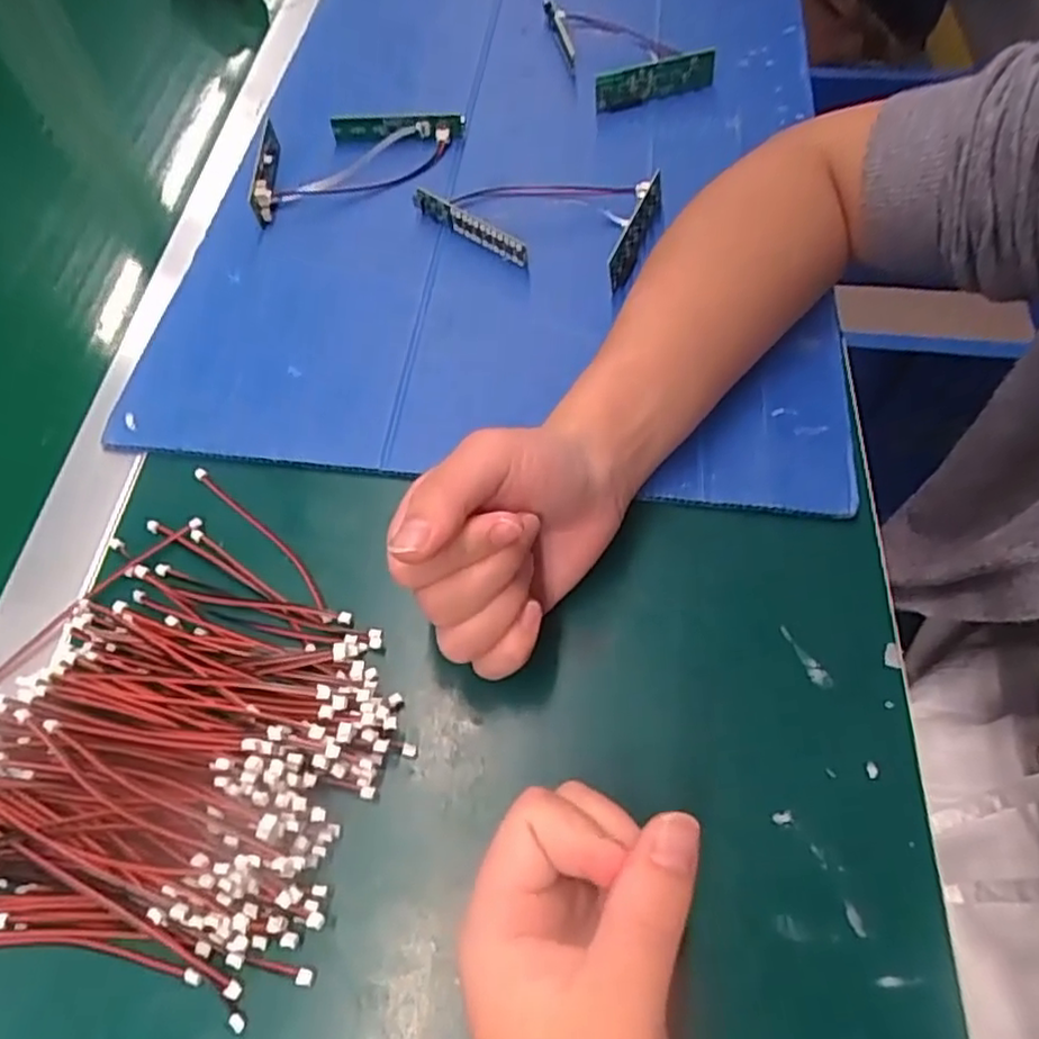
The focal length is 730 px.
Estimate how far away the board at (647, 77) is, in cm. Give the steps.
Edge pixels: (595, 96), (715, 65)
Actual size ≈ 8.3 cm
Size in the image = √((715 − 595)² + (96 − 65)²) = 124 px
Depth = focal length × actual size ÷ size in the image = 730 × 8.3 ÷ 124 = 48.9 cm
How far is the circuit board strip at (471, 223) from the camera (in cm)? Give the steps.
Edge pixels: (414, 195), (527, 259)
Actual size ≈ 7.5 cm
Size in the image = √((527 − 414)² + (259 − 195)²) = 130 px
Depth = focal length × actual size ÷ size in the image = 730 × 7.5 ÷ 130 = 42.1 cm
